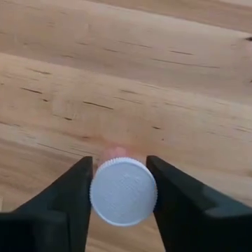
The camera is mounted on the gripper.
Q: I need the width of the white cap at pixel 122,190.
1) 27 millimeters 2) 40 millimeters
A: 1)
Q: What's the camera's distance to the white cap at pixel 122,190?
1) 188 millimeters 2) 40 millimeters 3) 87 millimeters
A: 3)
